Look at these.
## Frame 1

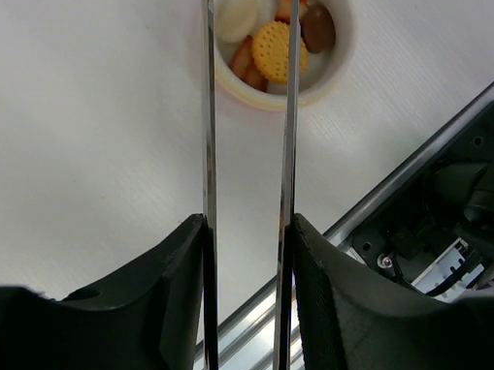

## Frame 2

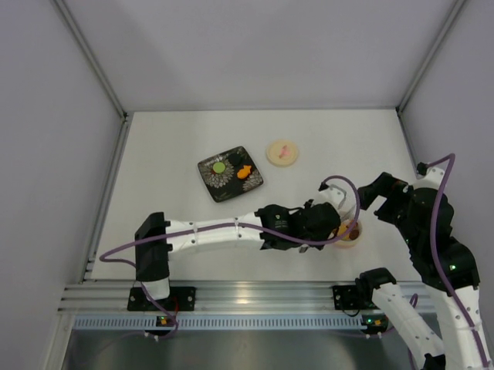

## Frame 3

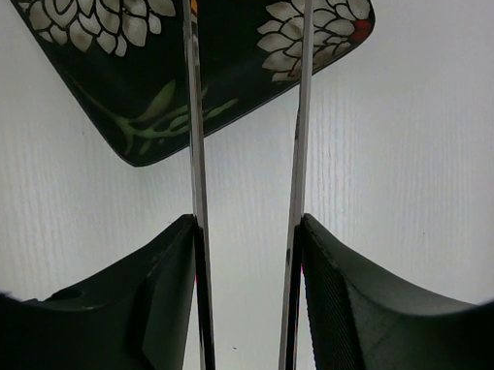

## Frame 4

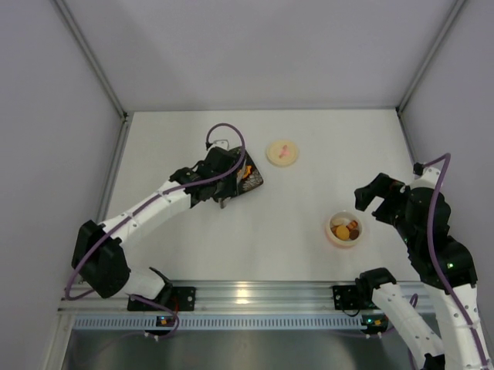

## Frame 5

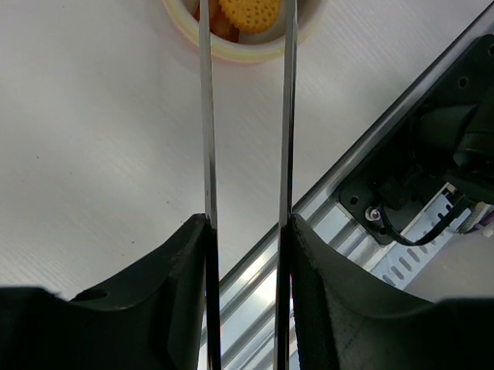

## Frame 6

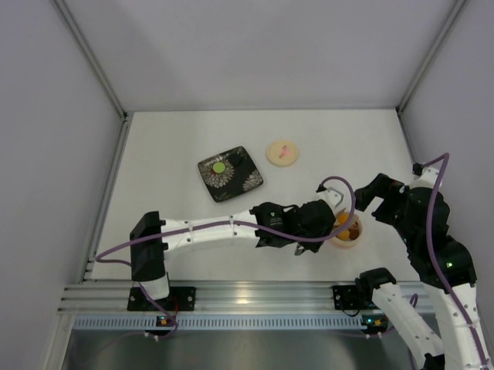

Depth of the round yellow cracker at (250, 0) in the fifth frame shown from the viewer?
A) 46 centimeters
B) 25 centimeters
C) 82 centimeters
B)

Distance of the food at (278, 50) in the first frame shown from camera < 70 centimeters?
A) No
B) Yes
B)

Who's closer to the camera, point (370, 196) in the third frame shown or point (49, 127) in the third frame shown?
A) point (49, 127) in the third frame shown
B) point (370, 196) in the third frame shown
A)

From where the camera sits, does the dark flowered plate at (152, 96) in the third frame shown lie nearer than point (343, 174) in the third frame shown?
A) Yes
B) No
A)

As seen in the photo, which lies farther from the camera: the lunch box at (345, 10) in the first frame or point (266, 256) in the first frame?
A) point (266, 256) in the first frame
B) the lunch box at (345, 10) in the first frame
A)

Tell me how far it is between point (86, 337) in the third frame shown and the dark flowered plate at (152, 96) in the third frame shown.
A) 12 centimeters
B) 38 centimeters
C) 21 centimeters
C)

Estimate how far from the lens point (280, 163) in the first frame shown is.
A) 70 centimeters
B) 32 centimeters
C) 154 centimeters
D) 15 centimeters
B)

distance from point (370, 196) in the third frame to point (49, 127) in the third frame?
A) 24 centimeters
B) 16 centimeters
A)

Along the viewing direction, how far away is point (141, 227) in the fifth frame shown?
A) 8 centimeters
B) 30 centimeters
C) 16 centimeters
B)

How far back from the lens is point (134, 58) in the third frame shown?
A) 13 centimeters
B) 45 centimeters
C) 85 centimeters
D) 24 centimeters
D)

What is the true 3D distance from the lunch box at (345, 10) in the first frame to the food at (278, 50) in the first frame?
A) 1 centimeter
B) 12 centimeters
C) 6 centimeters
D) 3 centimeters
C)

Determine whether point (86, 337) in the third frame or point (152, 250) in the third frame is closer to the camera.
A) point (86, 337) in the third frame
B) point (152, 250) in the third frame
A)

